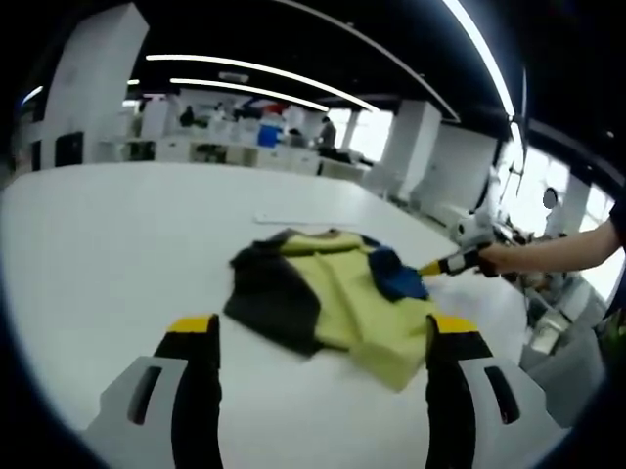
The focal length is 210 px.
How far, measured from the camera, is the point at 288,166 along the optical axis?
2.379m

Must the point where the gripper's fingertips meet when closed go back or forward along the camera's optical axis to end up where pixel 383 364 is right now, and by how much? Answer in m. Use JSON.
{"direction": "forward", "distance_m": 0.065}

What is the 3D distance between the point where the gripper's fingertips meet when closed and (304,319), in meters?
0.111

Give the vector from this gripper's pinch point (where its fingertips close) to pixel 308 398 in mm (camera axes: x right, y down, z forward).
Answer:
(-10, 109, 25)

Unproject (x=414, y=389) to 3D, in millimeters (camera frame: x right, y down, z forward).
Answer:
(108, 185, 169)

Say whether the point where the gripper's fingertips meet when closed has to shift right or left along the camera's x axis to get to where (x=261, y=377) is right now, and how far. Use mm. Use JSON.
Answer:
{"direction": "left", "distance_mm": 55}

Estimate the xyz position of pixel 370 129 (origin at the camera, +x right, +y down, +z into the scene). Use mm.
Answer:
(1276, -2634, 4870)

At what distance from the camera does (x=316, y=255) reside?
386 mm

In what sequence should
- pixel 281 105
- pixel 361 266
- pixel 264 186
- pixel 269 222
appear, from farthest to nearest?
1. pixel 281 105
2. pixel 264 186
3. pixel 269 222
4. pixel 361 266

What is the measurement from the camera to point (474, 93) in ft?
7.146

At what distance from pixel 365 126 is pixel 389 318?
18.533 feet

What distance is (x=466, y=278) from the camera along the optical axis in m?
0.472

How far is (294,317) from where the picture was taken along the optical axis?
0.730 feet

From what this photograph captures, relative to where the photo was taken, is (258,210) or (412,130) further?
(412,130)

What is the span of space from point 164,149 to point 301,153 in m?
1.625

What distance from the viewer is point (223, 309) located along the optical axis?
22.3 centimetres

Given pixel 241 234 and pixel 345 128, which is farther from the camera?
pixel 345 128

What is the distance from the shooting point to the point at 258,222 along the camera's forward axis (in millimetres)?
467

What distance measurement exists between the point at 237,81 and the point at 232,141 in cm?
396.6

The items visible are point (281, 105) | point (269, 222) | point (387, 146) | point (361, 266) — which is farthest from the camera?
point (281, 105)

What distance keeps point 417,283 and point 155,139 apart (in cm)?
248.9

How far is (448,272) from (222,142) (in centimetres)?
236.7

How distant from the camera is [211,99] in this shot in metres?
4.431

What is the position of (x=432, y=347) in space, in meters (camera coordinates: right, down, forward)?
(0.053, 0.056, 0.076)

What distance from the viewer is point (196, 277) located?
25.3 centimetres

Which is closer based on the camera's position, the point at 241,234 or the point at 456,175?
the point at 241,234

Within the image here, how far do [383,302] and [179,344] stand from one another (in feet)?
0.946
